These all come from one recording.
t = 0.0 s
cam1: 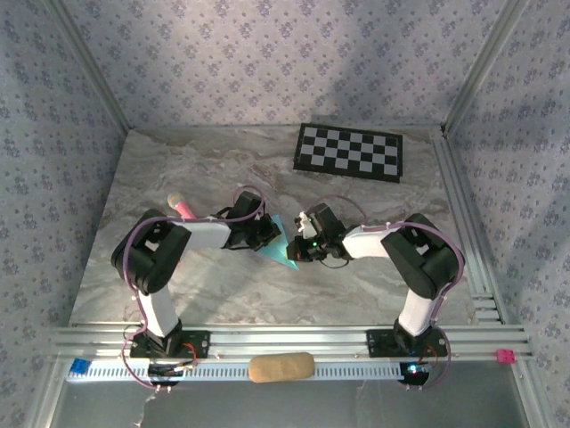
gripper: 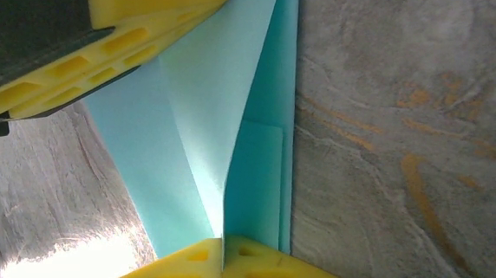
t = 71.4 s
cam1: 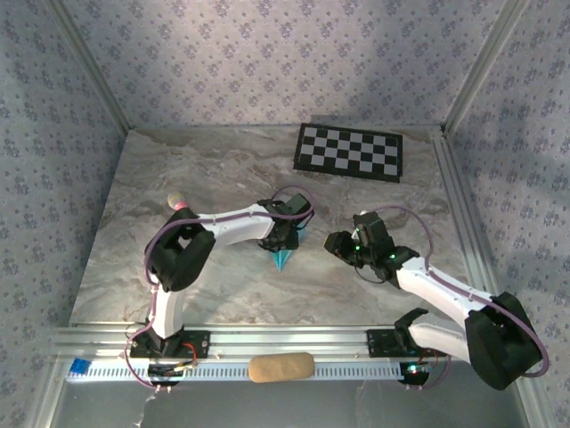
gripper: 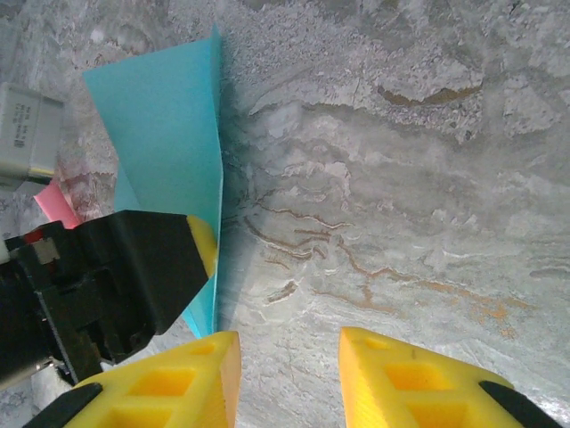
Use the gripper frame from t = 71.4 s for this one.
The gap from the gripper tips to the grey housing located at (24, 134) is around 6 in.
